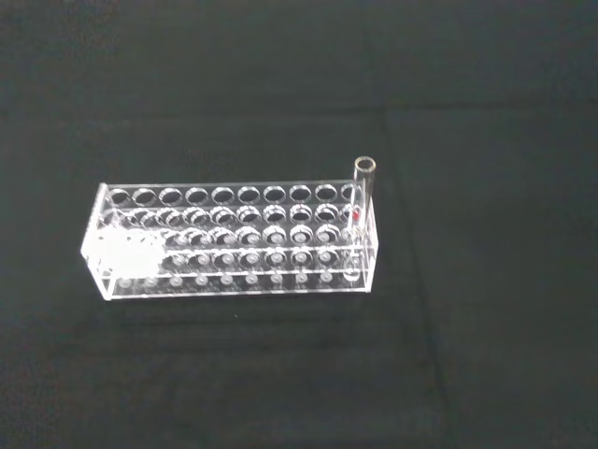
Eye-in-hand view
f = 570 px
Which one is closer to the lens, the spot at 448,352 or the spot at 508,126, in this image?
The spot at 448,352, I think.
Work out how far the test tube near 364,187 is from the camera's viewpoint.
45.8 centimetres.
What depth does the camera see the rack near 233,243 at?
The depth is 52.0 centimetres.
